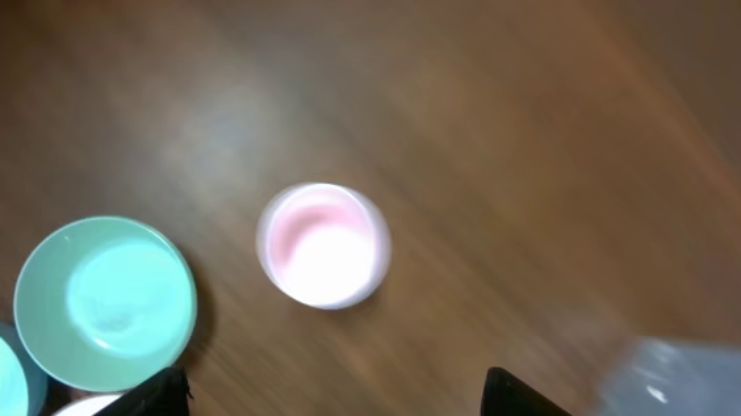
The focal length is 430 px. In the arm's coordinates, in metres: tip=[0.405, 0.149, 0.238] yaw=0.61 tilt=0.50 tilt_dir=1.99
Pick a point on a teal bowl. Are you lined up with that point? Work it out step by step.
Teal bowl: at (105, 295)
Spot straight below the gripper: (305, 290)
Offset right in the image ≈ -0.156 m
Offset up in the image ≈ -0.005 m
Image right, in the arm's axes = (cos(yaw), sin(yaw)) = (cos(0.61), sin(0.61)) = (0.820, 0.573)
Image up, in the arm's axes = (-sin(yaw), cos(yaw)) = (-0.573, 0.820)
Move = offset right * image right + offset up * image up = -0.156 * (0.820, 0.573) + (-0.005) * (-0.573, 0.820) = (-0.125, -0.093) m
New position = tip + move = (0.405, 0.149) + (-0.125, -0.093) = (0.280, 0.056) m
Distance to move = sqrt((-0.125)^2 + (-0.093)^2) = 0.156 m
Lined up (within 0.02 m)? 0.156 >= 0.02, so no
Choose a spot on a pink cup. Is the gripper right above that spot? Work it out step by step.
Pink cup: at (321, 235)
Spot straight below the gripper: (305, 290)
Offset right in the image ≈ 0.012 m
Offset up in the image ≈ 0.044 m
Image right, in the arm's axes = (cos(yaw), sin(yaw)) = (cos(0.61), sin(0.61)) = (0.820, 0.573)
Image up, in the arm's axes = (-sin(yaw), cos(yaw)) = (-0.573, 0.820)
Move = offset right * image right + offset up * image up = 0.012 * (0.820, 0.573) + 0.044 * (-0.573, 0.820) = (-0.015, 0.043) m
New position = tip + move = (0.405, 0.149) + (-0.015, 0.043) = (0.390, 0.192) m
Distance to move = sqrt((-0.015)^2 + 0.043^2) = 0.046 m
Lined up (within 0.02 m)? 0.046 >= 0.02, so no
